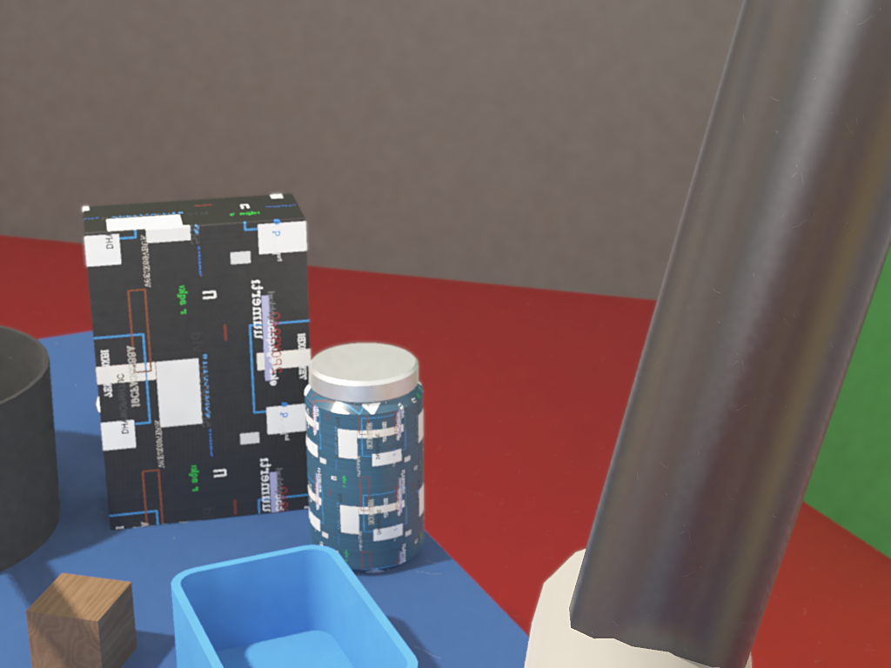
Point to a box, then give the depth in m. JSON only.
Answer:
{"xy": [200, 357], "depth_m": 1.014}

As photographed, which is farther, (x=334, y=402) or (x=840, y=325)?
(x=334, y=402)

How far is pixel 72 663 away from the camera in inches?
34.09

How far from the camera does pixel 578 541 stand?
227.2 centimetres

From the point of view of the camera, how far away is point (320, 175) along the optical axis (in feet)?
11.18

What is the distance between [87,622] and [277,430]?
0.23 meters

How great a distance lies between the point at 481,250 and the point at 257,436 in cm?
233.4

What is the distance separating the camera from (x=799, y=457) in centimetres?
45.5

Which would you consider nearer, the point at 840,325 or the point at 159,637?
the point at 840,325

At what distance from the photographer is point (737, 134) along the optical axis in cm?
42.5

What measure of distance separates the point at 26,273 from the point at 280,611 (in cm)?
269.3

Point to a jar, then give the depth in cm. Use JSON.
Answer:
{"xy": [365, 455], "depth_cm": 95.2}

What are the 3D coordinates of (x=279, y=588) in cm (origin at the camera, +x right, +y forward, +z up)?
(-9.8, 90.0, -15.0)

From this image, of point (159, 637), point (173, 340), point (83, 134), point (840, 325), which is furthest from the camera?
point (83, 134)

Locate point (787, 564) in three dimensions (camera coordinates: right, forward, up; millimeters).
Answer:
(494, 2206, -334)

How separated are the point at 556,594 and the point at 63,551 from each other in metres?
0.57

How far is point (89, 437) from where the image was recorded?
118.4 cm

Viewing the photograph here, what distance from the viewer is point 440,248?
11.094 ft

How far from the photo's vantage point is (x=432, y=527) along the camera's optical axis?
7.589 feet
